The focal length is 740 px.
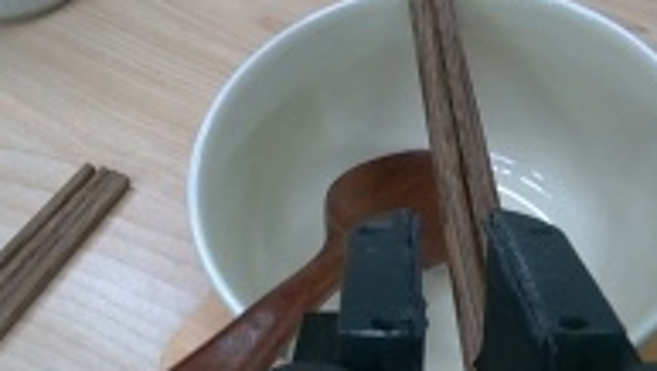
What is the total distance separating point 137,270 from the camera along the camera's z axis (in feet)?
0.810

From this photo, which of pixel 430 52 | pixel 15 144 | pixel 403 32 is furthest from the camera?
pixel 15 144

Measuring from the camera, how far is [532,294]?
0.081 meters

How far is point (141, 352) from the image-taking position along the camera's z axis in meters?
0.229

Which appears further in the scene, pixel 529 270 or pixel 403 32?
pixel 403 32

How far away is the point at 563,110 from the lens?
20.7 centimetres

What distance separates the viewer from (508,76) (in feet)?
0.696

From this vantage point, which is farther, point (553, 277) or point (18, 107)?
point (18, 107)

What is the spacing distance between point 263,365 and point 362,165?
0.097m

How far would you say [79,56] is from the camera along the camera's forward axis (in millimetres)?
314

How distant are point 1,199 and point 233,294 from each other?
15.3 cm

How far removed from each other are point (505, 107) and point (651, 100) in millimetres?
47

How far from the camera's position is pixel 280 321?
14.4 centimetres

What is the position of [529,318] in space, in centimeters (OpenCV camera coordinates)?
(2.2, 1.4, 7.9)

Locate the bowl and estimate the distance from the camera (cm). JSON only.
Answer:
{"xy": [617, 124], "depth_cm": 19.2}

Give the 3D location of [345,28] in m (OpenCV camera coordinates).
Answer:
(0.005, -0.043, 0.207)

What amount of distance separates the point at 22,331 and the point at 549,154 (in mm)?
173

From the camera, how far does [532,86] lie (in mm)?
210
